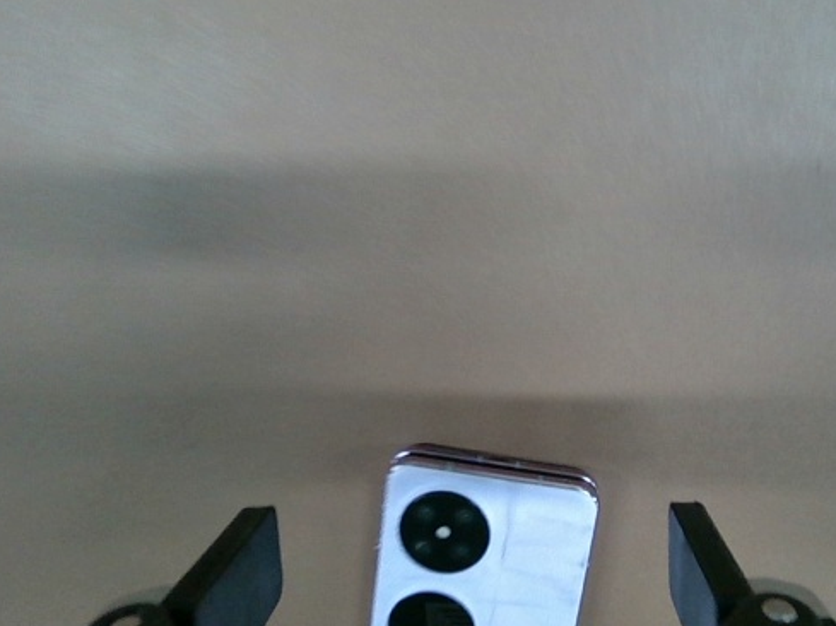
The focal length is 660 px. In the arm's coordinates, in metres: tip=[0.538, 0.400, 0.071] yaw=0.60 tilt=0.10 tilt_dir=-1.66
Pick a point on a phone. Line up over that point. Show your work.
Phone: pixel (482, 589)
Spot straight below the gripper: (496, 412)
Gap right in the picture ~ -0.004 m
Gap up in the picture ~ -0.059 m
Picture right, in the arm's axes = (cos(yaw), sin(yaw)) = (cos(0.60), sin(0.60)) = (0.825, 0.565)
Picture up, in the arm's axes = (-sin(yaw), cos(yaw)) = (-0.565, 0.825)
Move = gap right * picture right + gap up * picture up = -0.004 * (0.825, 0.565) + (-0.059) * (-0.565, 0.825) = (0.030, -0.051) m
Target = tip + move = (0.538, 0.400) + (0.030, -0.051) = (0.568, 0.349) m
Length of the move = sqrt(0.030**2 + (-0.051)**2) = 0.059 m
Lined up already (within 0.02 m)? 0.059 >= 0.02, so no
